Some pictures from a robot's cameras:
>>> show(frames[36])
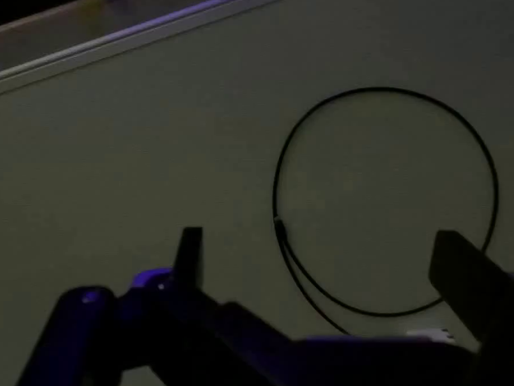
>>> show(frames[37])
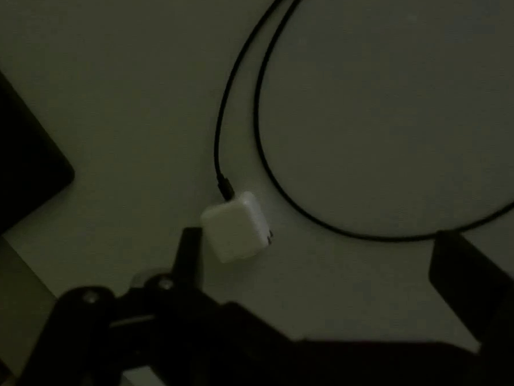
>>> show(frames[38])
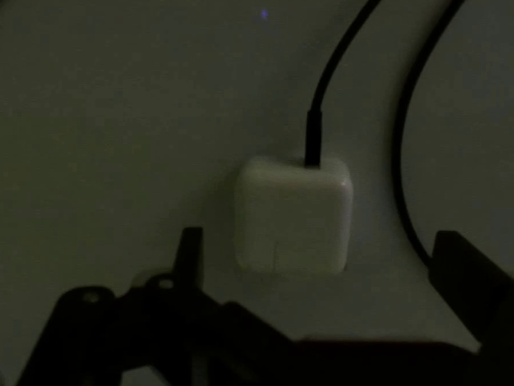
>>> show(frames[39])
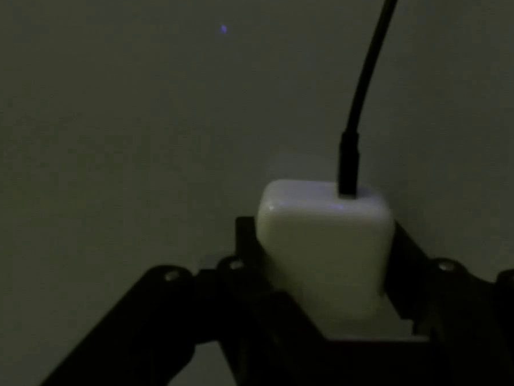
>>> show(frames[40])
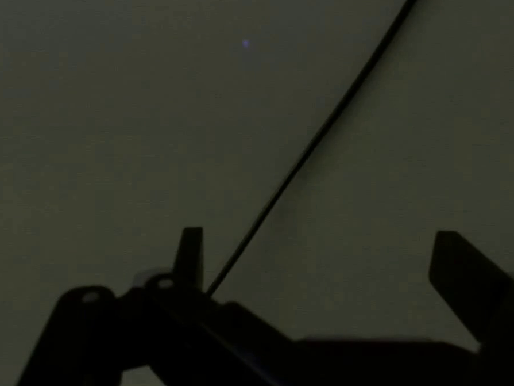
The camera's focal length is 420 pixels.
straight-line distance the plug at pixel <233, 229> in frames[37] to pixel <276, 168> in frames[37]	6.0 centimetres
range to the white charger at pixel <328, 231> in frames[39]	14.5 centimetres
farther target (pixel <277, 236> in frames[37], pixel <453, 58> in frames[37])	pixel <277, 236> in frames[37]
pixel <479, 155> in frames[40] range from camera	20.4 centimetres
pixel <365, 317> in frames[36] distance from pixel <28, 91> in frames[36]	41.2 centimetres
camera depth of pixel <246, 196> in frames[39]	17.8 centimetres
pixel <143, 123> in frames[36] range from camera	40.7 centimetres
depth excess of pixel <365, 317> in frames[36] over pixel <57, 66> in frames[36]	6.3 centimetres
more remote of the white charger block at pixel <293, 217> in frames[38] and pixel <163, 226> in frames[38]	pixel <163, 226> in frames[38]
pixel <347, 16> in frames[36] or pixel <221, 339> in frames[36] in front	pixel <221, 339> in frames[36]
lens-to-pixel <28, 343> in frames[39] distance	21.1 centimetres
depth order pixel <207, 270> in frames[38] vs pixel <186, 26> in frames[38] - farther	pixel <207, 270> in frames[38]
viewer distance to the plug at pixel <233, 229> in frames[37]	31.7 centimetres
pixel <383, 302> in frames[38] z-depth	20.8 centimetres
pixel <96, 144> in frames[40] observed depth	21.9 centimetres
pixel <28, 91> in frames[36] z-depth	39.8 centimetres
